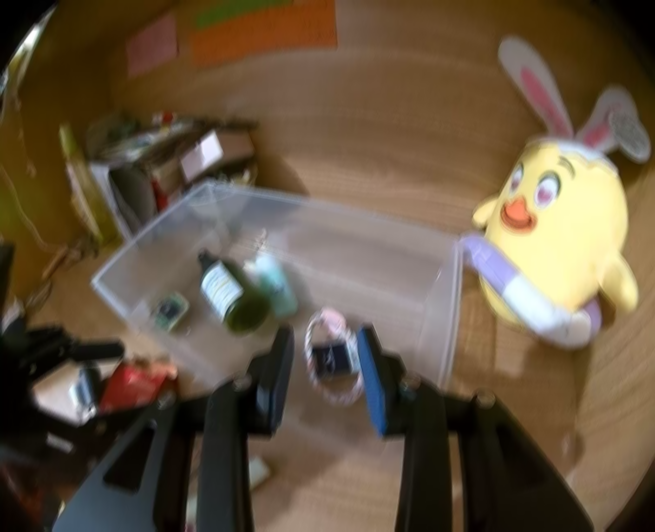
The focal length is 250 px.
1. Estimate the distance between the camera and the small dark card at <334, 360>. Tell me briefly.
Looks like 17.6 centimetres.
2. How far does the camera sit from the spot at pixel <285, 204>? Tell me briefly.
Roughly 21.7 centimetres from the viewpoint.
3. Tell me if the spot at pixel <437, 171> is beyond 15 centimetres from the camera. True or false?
true
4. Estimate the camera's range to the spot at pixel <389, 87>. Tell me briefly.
About 20.6 centimetres.
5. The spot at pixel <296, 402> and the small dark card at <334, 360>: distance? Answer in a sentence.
My estimate is 4.2 centimetres.
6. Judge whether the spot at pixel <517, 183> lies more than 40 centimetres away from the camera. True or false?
false
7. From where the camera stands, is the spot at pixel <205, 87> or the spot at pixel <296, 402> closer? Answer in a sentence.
That would be the spot at pixel <296, 402>.
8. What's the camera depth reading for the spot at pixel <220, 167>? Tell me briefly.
Somewhere near 28.1 centimetres.
